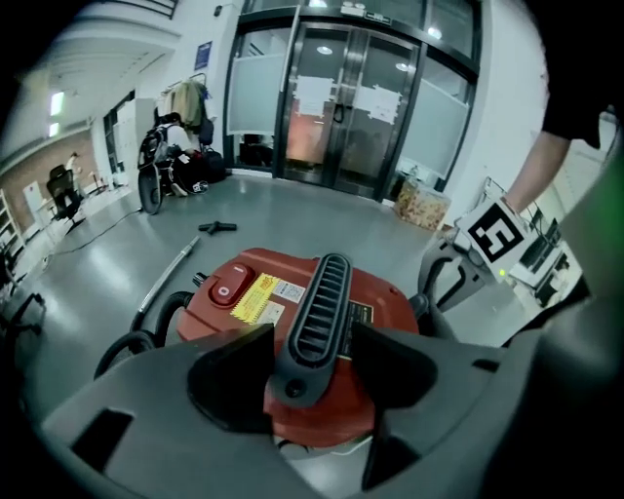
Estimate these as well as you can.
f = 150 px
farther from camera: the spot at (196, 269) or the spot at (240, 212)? spot at (240, 212)
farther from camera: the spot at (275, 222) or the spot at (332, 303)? spot at (275, 222)
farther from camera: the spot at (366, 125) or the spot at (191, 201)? spot at (366, 125)
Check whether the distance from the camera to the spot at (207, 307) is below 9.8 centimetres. no
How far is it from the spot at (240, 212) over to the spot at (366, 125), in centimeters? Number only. 191
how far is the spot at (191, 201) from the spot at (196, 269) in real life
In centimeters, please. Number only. 102
